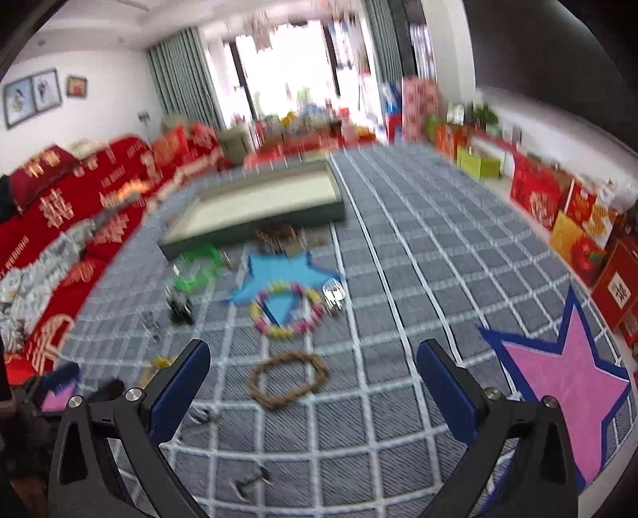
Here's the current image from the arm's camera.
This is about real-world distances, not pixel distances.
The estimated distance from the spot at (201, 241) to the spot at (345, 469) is 328 millimeters.
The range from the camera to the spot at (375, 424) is 138 millimeters.
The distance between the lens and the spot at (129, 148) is 1590 millimeters.
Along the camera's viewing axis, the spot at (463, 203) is 310 millimeters out.
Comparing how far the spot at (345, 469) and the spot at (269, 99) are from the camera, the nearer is the spot at (345, 469).
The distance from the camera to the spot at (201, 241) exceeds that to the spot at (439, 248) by 78 millimeters.
